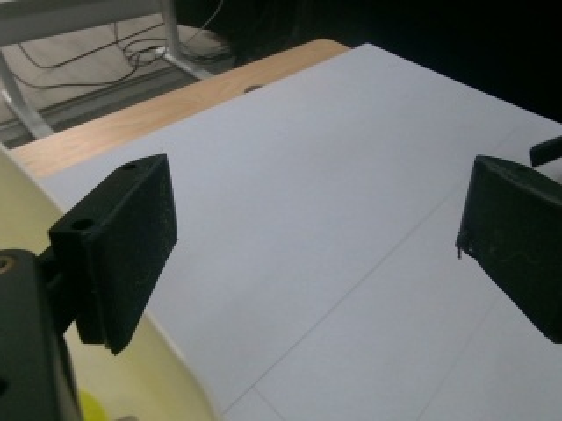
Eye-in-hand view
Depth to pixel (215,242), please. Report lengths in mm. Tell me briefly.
342 millimetres or so.
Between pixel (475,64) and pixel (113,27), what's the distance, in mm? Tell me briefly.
Just about 2139 millimetres.
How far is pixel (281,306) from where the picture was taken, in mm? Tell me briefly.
Pixel (281,306) sits about 298 millimetres away.
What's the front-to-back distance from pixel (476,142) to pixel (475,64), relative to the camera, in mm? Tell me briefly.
It's 614 millimetres farther away.
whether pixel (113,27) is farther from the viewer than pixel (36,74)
Yep
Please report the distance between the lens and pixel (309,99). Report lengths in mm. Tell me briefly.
It's 537 millimetres away.
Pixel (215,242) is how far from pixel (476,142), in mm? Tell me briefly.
About 364 millimetres, straight-line.
